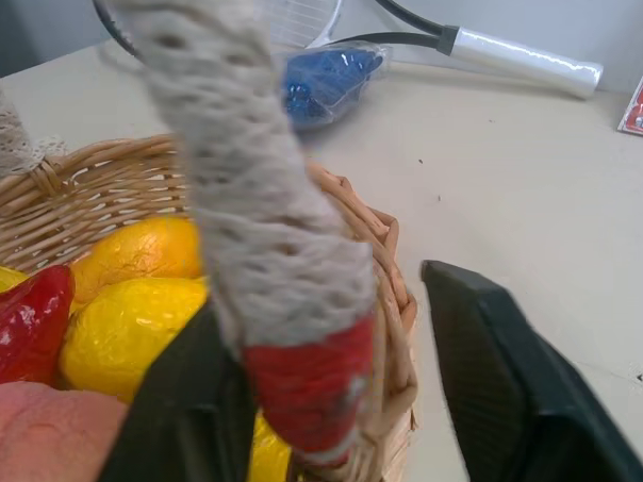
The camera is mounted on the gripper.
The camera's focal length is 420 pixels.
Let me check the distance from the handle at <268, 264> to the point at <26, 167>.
19.4cm

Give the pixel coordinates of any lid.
not in view

